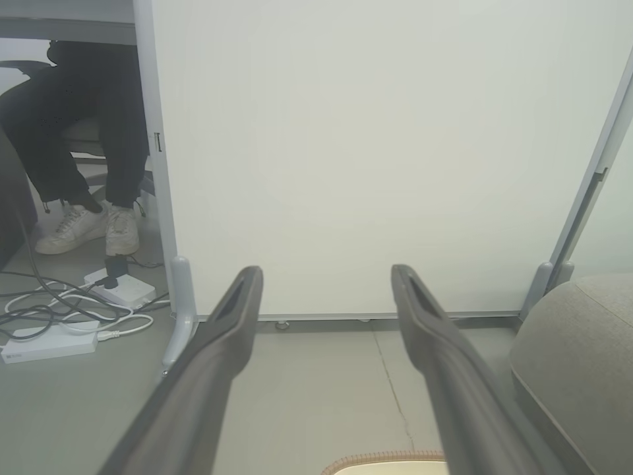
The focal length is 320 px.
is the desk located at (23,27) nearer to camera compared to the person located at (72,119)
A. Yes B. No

A

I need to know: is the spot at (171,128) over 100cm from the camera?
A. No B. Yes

A

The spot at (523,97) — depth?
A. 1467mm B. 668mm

B

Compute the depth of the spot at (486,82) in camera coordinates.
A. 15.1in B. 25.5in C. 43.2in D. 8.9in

B

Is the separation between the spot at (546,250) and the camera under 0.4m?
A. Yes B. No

B

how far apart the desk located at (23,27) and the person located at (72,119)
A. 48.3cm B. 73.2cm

A

